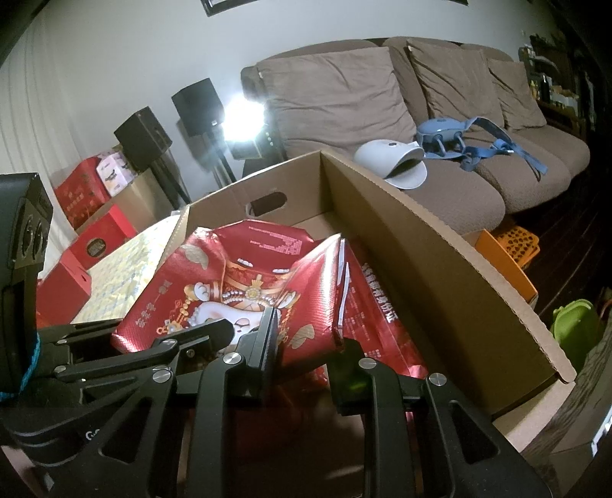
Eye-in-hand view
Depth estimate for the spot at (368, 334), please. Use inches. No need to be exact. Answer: 8 in.
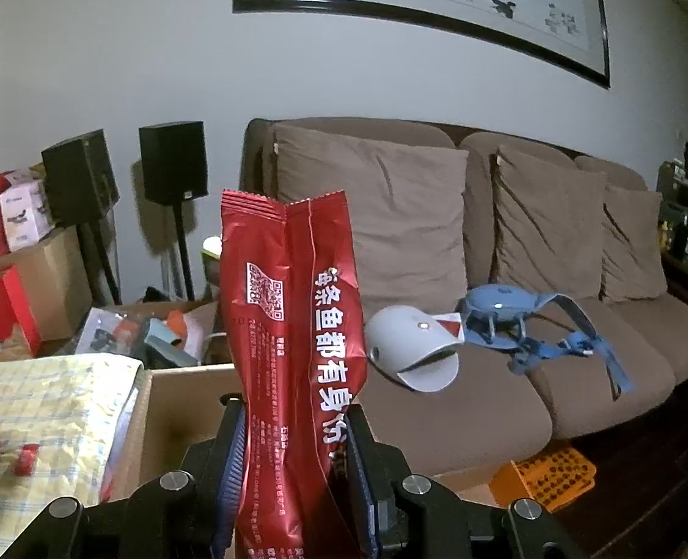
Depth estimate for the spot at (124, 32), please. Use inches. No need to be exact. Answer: 33 in.
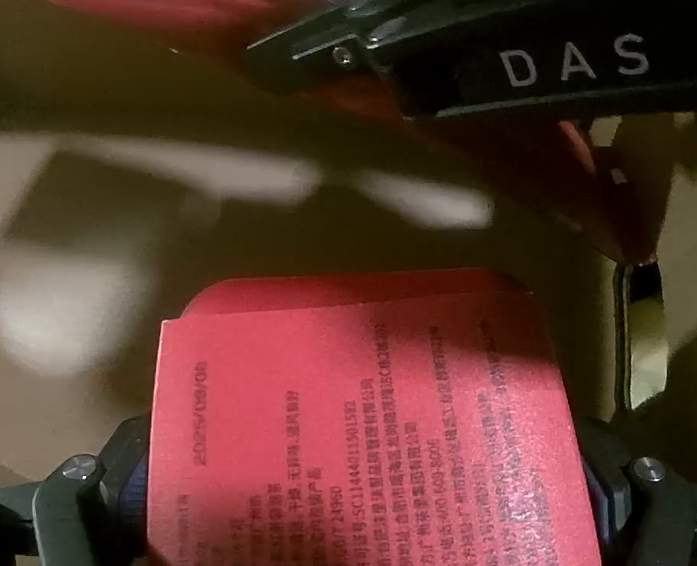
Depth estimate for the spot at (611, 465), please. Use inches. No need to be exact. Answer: 3 in.
